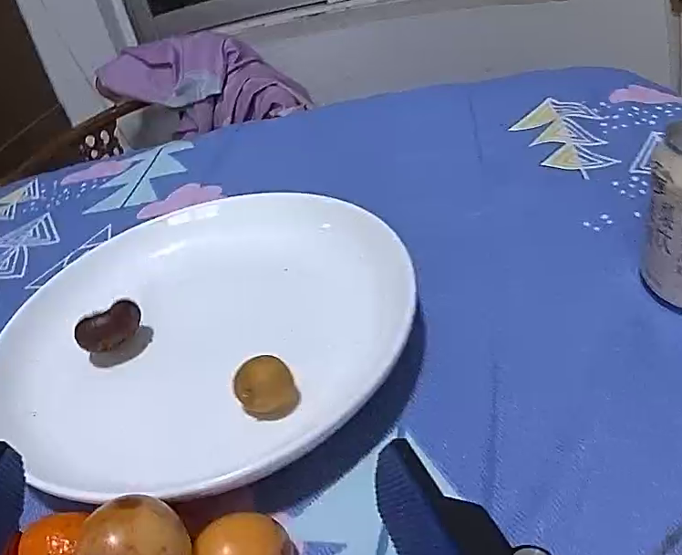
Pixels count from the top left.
From the viewpoint of this photo, point <627, 514> is 0.197 m away.
The scene depth at point <50, 102> is 1.349 m.
The distance of point <415, 113> from point <50, 102> is about 1.224 m.
Looking through the camera, point <415, 113> is about 0.542 m away.
